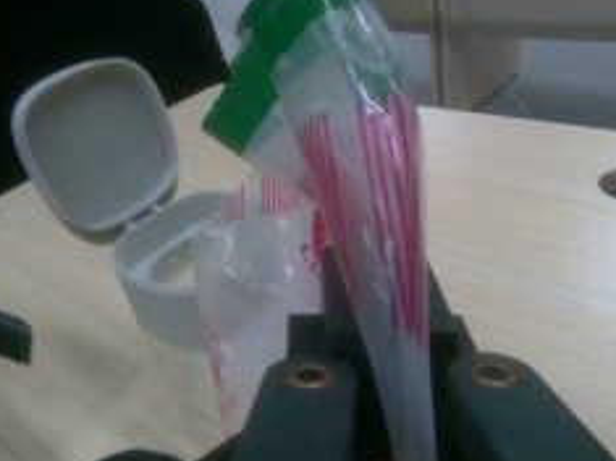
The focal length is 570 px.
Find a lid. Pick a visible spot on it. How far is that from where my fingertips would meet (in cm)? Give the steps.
Where the fingertips would meet: pixel (358, 274), depth ≈ 11.2 cm
Lid: pixel (93, 127), depth ≈ 27.0 cm
Ahead = object depth − fingertip depth = 27.0 − 11.2 = 15.8 cm
Right of the fingertips ≈ -11.4 cm
Down from the fingertips ≈ -6.1 cm
Distance = √(ahead² + right² + down²) = √(15.8² + (-11.4)² + (-6.1)²) = 20.4 cm
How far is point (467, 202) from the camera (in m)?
0.44
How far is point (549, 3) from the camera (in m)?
1.59
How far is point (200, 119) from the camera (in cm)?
68.4
